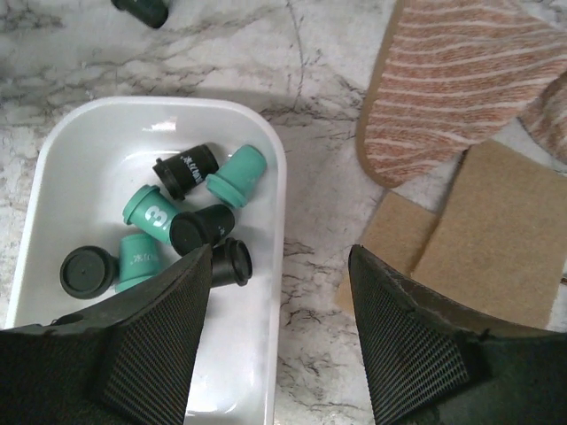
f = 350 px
How far must the arm move sideways so the gripper is aligned with the black stubby coffee capsule at <182, 172>, in millimeters? A rough figure will do. -> left 71
How far is the black stubby coffee capsule at <182, 172> in front of your fingers, counting only the direction they point, in millimeters? A rough figure will do. Leave out the unit. -> 107
